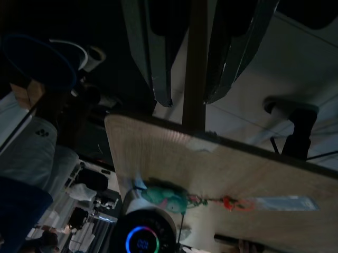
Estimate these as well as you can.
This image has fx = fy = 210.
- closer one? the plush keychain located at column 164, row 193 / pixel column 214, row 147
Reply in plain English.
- The nearer one is pixel column 214, row 147.
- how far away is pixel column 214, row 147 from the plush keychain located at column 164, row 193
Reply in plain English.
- My estimate is 19.8 cm.
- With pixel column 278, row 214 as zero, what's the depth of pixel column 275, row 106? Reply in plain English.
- 73.4 cm behind.
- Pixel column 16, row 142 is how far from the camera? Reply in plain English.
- I'd say 94.3 cm.
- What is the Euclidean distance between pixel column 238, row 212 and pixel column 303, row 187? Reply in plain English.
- Roughly 22.3 cm in a straight line.
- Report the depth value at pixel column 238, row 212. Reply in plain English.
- Around 50.1 cm.
